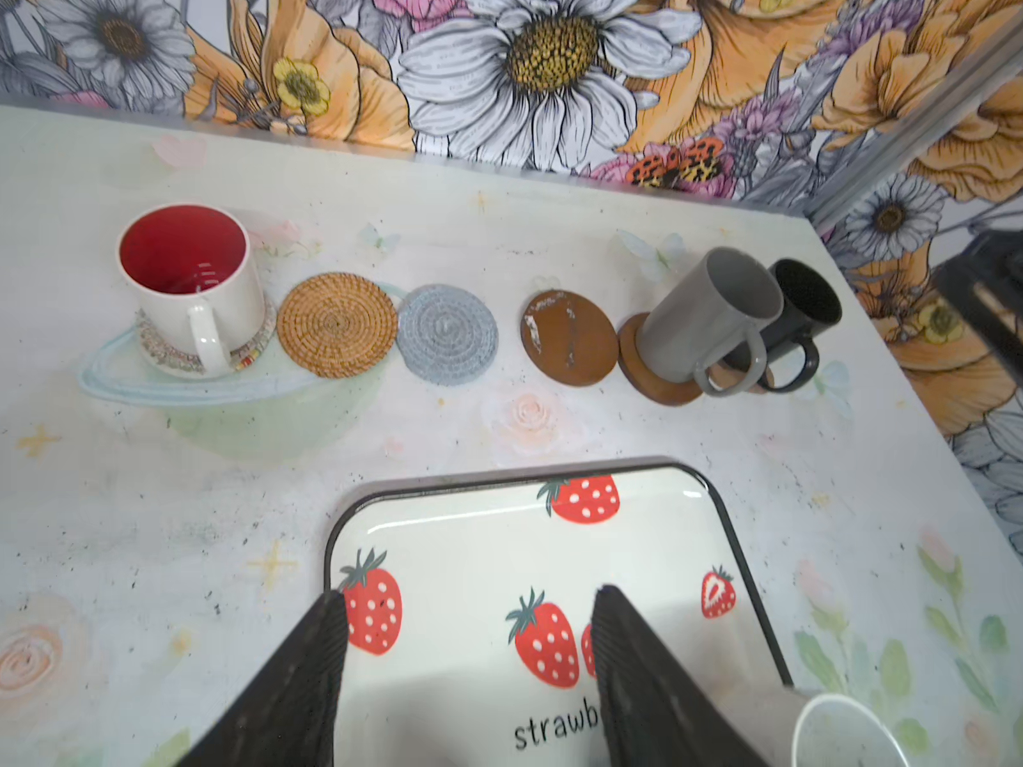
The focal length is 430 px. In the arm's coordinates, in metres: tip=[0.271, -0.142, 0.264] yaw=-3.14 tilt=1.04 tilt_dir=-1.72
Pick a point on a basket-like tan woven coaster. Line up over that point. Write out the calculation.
Basket-like tan woven coaster: at (336, 312)
Going straight down, the gripper lands at: (381, 644)
Error right in the image: about -0.067 m
Error up in the image: about 0.254 m
Image right, in the arm's axes = (cos(yaw), sin(yaw)) = (cos(-3.14), sin(-3.14)) = (-1.000, -0.002)
Image up, in the arm's axes = (-sin(yaw), cos(yaw)) = (0.002, -1.000)
Move = error right * image right + error up * image up = -0.067 * (-1.000, -0.002) + 0.254 * (0.002, -1.000) = (0.068, -0.254) m
Target = tip + move = (0.271, -0.142) + (0.068, -0.254) = (0.339, -0.396) m
Distance to move = sqrt(0.068^2 + (-0.254)^2) = 0.263 m
Lined up already (within 0.02 m)? 0.263 >= 0.02, so no
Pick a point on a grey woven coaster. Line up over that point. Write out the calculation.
Grey woven coaster: at (447, 326)
Going straight down, the gripper lands at: (381, 644)
Error right in the image: about 0.039 m
Error up in the image: about 0.258 m
Image right, in the arm's axes = (cos(yaw), sin(yaw)) = (cos(-3.14), sin(-3.14)) = (-1.000, -0.002)
Image up, in the arm's axes = (-sin(yaw), cos(yaw)) = (0.002, -1.000)
Move = error right * image right + error up * image up = 0.039 * (-1.000, -0.002) + 0.258 * (0.002, -1.000) = (-0.038, -0.258) m
Target = tip + move = (0.271, -0.142) + (-0.038, -0.258) = (0.233, -0.400) m
Distance to move = sqrt((-0.038)^2 + (-0.258)^2) = 0.261 m
Lined up already (within 0.02 m)? 0.261 >= 0.02, so no
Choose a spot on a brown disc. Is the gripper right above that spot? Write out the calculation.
Brown disc: at (571, 344)
Going straight down, the gripper lands at: (381, 644)
Error right in the image: about 0.172 m
Error up in the image: about 0.254 m
Image right, in the arm's axes = (cos(yaw), sin(yaw)) = (cos(-3.14), sin(-3.14)) = (-1.000, -0.002)
Image up, in the arm's axes = (-sin(yaw), cos(yaw)) = (0.002, -1.000)
Move = error right * image right + error up * image up = 0.172 * (-1.000, -0.002) + 0.254 * (0.002, -1.000) = (-0.171, -0.254) m
Target = tip + move = (0.271, -0.142) + (-0.171, -0.254) = (0.100, -0.396) m
Distance to move = sqrt((-0.171)^2 + (-0.254)^2) = 0.306 m
Lined up (within 0.02 m)? 0.306 >= 0.02, so no
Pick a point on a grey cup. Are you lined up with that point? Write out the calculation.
Grey cup: at (715, 302)
Going straight down, the gripper lands at: (381, 644)
Error right in the image: about 0.255 m
Error up in the image: about 0.237 m
Image right, in the arm's axes = (cos(yaw), sin(yaw)) = (cos(-3.14), sin(-3.14)) = (-1.000, -0.002)
Image up, in the arm's axes = (-sin(yaw), cos(yaw)) = (0.002, -1.000)
Move = error right * image right + error up * image up = 0.255 * (-1.000, -0.002) + 0.237 * (0.002, -1.000) = (-0.255, -0.238) m
Target = tip + move = (0.271, -0.142) + (-0.255, -0.238) = (0.016, -0.380) m
Distance to move = sqrt((-0.255)^2 + (-0.238)^2) = 0.349 m
Lined up (within 0.02 m)? 0.349 >= 0.02, so no
